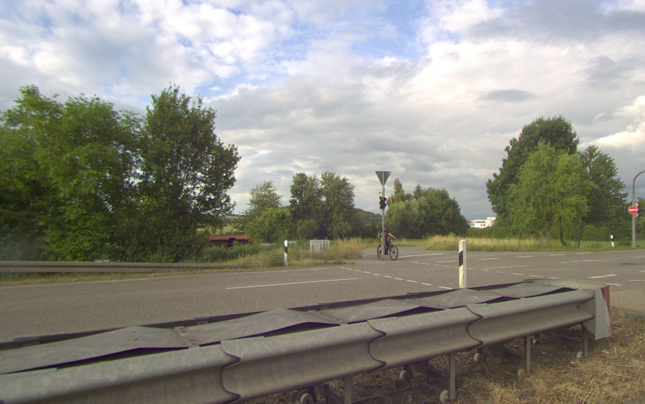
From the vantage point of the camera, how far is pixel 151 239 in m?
16.5

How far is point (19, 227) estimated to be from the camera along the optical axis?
583 inches

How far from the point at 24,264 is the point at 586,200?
41.3m

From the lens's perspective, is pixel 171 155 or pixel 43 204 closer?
pixel 43 204

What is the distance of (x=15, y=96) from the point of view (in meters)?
15.6

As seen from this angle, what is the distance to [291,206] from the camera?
80.0 m

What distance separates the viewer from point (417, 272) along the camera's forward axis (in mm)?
12311

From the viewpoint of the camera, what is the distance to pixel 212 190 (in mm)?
17805

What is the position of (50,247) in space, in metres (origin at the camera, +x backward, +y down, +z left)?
(-14.22, 1.56, 9.64)

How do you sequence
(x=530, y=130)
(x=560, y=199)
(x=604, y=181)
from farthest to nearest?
1. (x=530, y=130)
2. (x=604, y=181)
3. (x=560, y=199)

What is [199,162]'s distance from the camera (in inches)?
656

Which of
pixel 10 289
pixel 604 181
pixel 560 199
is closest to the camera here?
pixel 10 289

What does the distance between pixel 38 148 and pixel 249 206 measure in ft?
187

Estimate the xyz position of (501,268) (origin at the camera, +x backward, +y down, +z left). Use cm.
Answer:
(-1321, 217, -605)

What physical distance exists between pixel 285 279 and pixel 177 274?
3.87 m

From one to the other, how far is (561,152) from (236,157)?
92.0ft

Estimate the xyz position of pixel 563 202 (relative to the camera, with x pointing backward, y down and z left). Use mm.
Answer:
(-31899, 69, -19666)

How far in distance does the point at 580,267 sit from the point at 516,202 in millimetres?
22076

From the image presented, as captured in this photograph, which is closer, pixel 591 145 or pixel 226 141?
pixel 226 141

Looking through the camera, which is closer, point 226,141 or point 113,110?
point 113,110

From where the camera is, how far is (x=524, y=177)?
32839 millimetres

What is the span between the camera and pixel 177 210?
18.2 metres

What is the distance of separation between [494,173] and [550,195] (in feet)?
23.4
